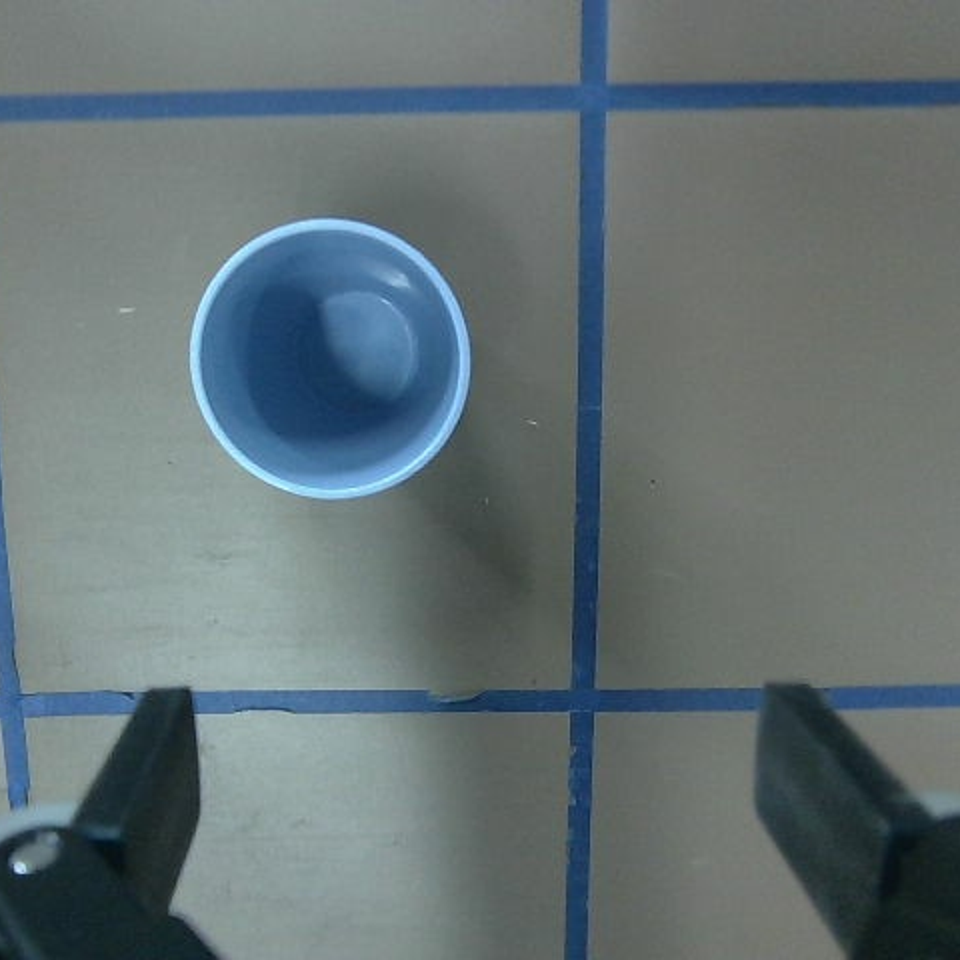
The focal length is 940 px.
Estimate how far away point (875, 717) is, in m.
0.385
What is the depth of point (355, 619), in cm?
38.0
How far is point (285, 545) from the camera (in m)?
0.376
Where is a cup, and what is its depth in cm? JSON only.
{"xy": [333, 359], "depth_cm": 36.3}
